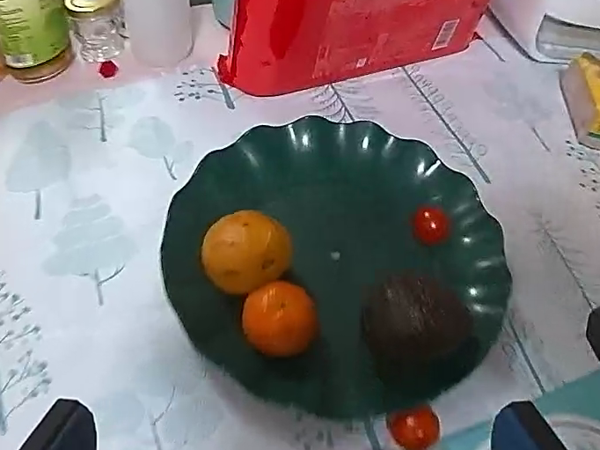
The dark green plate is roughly 9.3 inches across.
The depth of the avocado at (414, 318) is 11.9 inches.
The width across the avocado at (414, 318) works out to 2.5 inches.
